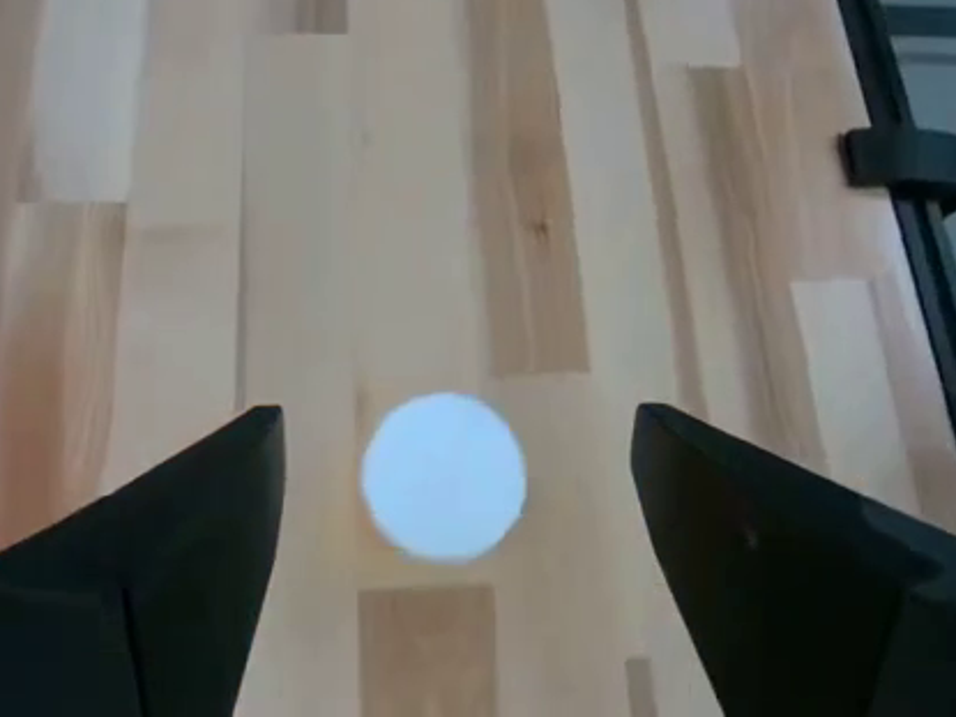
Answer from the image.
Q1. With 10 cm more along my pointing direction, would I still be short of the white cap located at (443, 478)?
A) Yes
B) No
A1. B

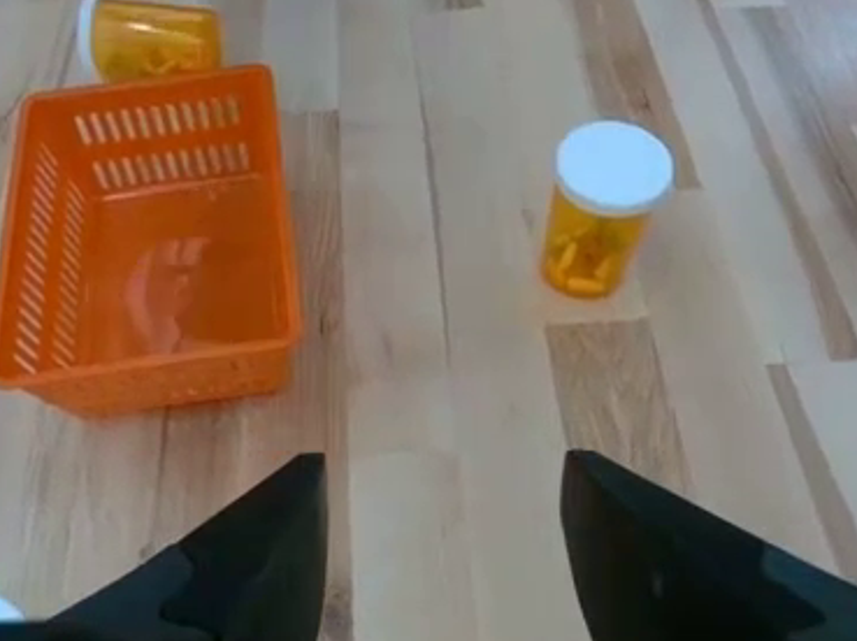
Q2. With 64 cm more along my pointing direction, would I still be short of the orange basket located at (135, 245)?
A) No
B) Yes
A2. A

